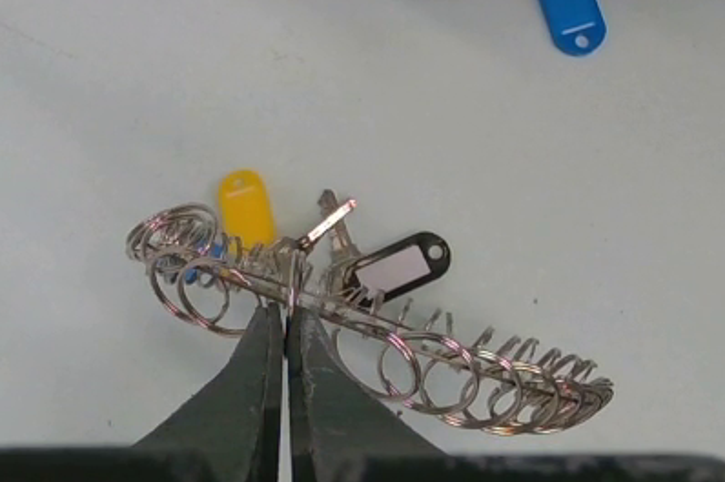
Question: Starting at the black-tagged key at (416, 262) in the picture, which direction, left or right, leads horizontally to the yellow-tagged key at (245, 204)?
Answer: left

Question: Switching this landscape shot to portrait by rotating it 90 degrees to the right, is the black-tagged key at (416, 262) above or below the yellow-tagged key at (245, 204)?
Answer: below

